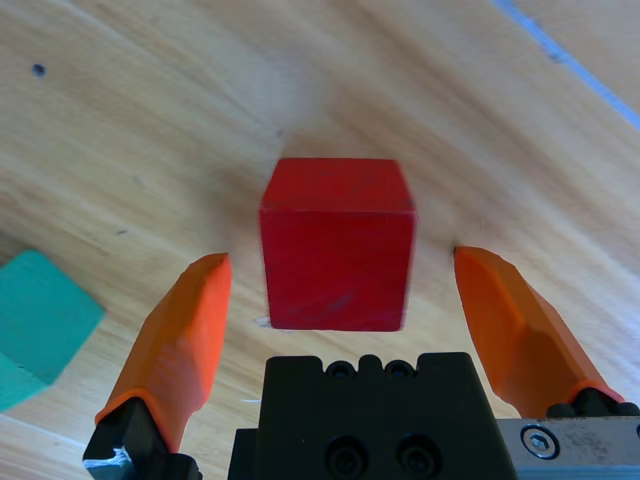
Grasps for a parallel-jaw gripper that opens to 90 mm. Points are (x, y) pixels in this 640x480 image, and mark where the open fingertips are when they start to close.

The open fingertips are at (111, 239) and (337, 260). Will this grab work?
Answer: No

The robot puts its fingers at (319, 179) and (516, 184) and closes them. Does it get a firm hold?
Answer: No

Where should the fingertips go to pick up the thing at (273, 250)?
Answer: [[245, 222], [428, 225]]

